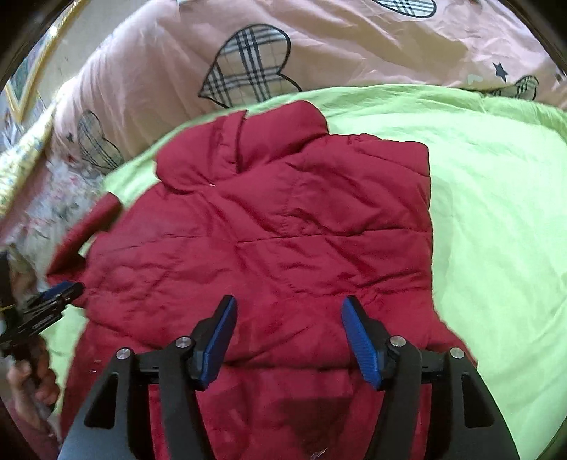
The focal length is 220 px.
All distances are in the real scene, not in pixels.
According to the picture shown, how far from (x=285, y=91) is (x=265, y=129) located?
14.8 centimetres

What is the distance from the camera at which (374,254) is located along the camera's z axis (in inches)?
5.35

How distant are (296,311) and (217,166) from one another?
8.52 inches

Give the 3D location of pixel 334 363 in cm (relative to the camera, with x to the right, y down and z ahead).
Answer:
(2.9, 7.4, 11.3)

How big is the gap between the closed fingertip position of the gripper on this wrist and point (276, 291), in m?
0.028

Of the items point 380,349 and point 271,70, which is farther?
point 271,70

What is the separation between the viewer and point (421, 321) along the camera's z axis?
10.5 cm

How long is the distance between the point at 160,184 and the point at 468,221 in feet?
1.412

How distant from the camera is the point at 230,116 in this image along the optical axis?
27.0 cm

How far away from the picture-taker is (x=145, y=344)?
0.159m

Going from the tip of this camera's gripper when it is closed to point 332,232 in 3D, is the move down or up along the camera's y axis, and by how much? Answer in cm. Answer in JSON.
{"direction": "up", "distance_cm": 4.2}

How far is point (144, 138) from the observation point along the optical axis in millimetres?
390

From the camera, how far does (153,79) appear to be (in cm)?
26.9

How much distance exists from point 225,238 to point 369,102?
308 millimetres

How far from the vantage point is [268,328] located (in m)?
0.132

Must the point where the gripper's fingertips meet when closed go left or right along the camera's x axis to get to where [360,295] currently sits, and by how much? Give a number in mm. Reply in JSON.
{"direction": "right", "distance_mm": 48}

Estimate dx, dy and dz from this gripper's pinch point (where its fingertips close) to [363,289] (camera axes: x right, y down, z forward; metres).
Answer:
(0.051, -0.003, 0.009)

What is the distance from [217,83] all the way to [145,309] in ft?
1.240

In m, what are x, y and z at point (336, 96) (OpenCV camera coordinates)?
(0.081, -0.237, 0.291)

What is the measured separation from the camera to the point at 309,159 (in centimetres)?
16.6

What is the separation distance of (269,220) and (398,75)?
35.2 cm

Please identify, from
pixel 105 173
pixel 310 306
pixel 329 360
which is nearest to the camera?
pixel 329 360

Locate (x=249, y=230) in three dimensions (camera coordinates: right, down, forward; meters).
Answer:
(-0.032, -0.009, 0.182)

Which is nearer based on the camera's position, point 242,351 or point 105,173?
point 242,351

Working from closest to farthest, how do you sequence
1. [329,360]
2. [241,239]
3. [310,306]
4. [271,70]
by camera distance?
[329,360] < [310,306] < [241,239] < [271,70]

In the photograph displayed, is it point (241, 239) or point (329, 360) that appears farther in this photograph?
point (241, 239)

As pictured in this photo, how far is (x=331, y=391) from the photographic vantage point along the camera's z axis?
0.108 m
